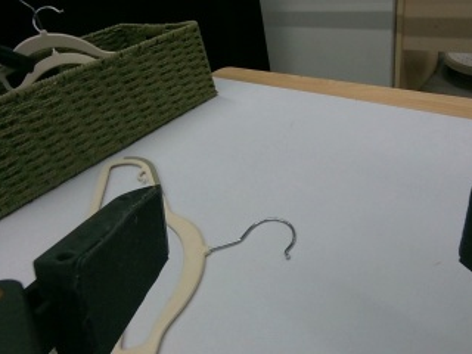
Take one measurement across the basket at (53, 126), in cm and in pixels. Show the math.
Real size ≈ 11.8 cm
Edge pixels: (56, 74), (104, 159)
Size in the image = √((104 − 56)² + (159 − 74)²) = 98 px
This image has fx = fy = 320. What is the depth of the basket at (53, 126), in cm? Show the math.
Distance from the camera = focal length × real size / size in the image = 320 × 11.8 / 98 = 38.5 cm
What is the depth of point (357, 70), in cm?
156.0
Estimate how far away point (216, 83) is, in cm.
61.9
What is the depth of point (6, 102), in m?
0.351
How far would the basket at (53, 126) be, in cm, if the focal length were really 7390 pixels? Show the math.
Distance from the camera = focal length × real size / size in the image = 7390 × 11.8 / 98 = 889.8 cm
